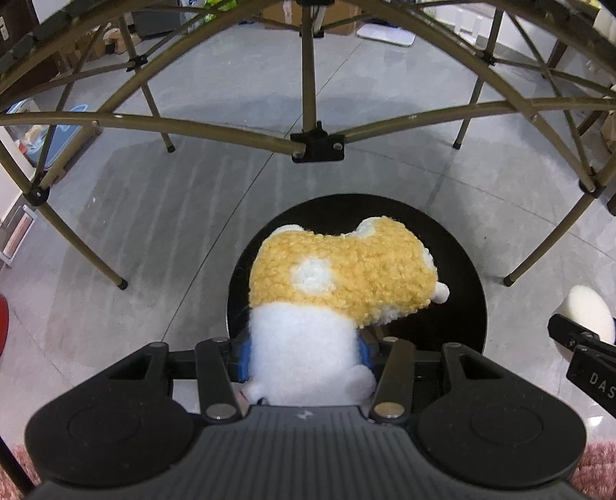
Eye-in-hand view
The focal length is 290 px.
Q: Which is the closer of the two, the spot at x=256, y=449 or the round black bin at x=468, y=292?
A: The spot at x=256, y=449
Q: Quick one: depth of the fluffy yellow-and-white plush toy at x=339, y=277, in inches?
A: About 5.0 inches
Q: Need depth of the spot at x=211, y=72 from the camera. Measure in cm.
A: About 100.1 centimetres
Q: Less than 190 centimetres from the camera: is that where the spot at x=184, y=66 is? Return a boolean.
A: True
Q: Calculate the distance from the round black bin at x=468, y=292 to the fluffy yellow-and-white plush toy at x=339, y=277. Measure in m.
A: About 0.171 metres
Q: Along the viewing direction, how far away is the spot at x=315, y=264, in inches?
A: About 5.1 inches
